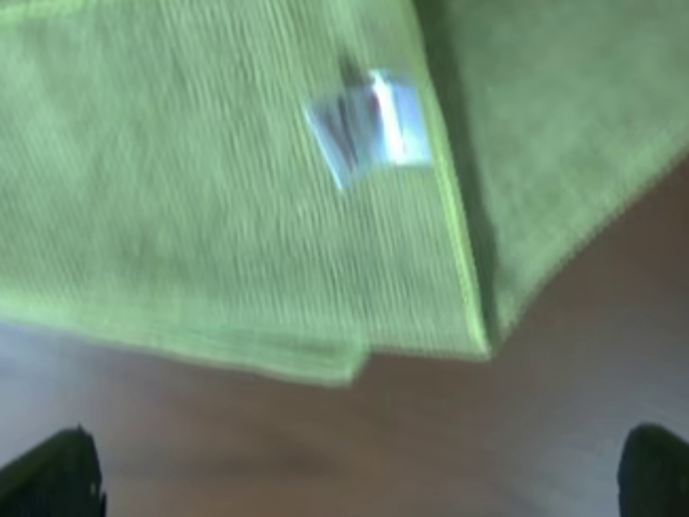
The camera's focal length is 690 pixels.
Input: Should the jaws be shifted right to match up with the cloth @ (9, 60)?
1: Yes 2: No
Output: 2
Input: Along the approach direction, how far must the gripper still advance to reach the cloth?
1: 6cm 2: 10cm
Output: 2
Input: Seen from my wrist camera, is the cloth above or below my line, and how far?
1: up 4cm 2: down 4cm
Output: 1
